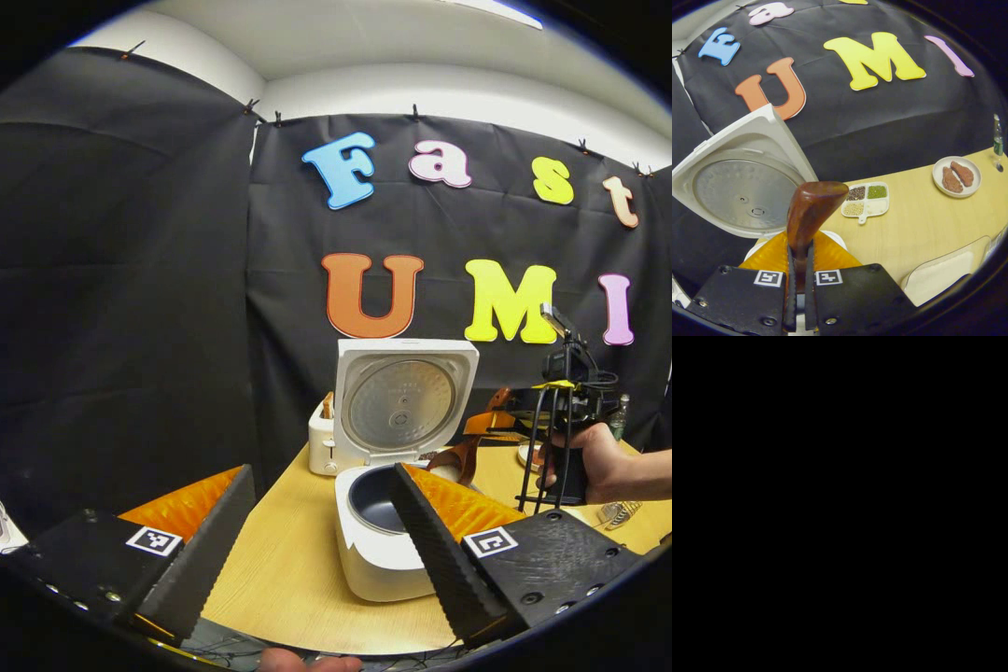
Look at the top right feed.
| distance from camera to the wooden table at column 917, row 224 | 0.364 meters |
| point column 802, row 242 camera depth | 0.095 meters |
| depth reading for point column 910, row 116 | 0.547 meters |
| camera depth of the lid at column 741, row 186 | 0.160 meters |
